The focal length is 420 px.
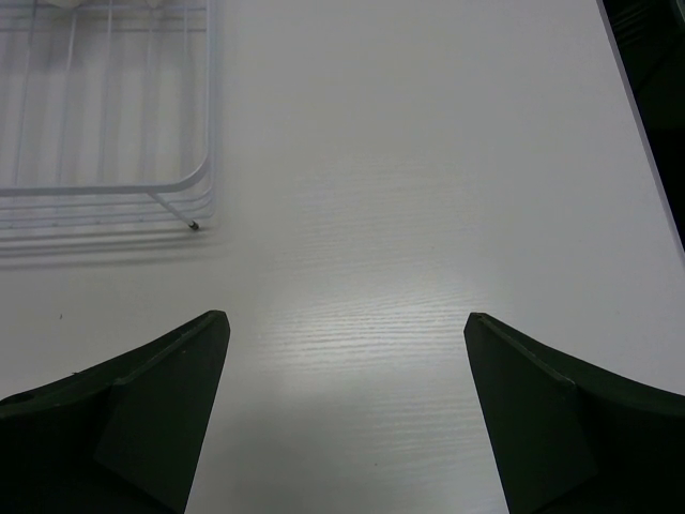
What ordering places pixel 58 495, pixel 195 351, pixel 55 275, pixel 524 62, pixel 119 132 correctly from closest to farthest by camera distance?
pixel 58 495, pixel 195 351, pixel 55 275, pixel 119 132, pixel 524 62

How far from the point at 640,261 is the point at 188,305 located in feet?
1.224

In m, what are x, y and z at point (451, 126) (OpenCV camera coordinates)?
(0.090, -0.121, 0.375)

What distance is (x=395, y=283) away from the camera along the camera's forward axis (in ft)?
1.086

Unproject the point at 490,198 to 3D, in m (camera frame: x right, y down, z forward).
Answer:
(0.120, -0.054, 0.359)

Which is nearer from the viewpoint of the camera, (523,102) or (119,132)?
(119,132)

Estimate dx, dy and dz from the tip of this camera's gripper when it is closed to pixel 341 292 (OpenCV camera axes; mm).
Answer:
(-4, 2, 176)

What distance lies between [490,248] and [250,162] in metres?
0.210

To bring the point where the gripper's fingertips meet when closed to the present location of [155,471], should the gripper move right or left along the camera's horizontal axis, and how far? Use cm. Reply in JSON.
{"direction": "left", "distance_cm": 4.2}

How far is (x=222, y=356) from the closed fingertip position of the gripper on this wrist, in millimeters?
43

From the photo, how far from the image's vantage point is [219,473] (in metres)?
0.283

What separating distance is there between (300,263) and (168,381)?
0.228m

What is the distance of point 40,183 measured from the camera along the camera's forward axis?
32.4 cm

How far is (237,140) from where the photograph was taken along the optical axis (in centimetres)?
35.1

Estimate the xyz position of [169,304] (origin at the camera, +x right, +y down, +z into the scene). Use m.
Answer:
(-0.133, 0.031, 0.310)

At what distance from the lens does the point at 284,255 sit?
1.077ft

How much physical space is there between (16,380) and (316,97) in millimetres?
312

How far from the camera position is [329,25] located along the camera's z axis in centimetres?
39.2

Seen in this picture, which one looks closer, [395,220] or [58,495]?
[58,495]

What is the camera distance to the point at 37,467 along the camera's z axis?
0.060 m

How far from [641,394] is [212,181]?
1.040ft

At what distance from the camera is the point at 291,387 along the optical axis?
0.993 ft

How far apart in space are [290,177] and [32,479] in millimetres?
304

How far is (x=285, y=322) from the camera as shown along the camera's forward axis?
1.032ft

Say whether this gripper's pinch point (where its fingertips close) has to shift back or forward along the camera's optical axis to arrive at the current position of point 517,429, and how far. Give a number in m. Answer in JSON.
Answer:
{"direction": "back", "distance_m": 0.046}

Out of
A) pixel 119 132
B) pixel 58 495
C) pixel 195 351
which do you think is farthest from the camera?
pixel 119 132

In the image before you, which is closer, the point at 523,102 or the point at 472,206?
the point at 472,206
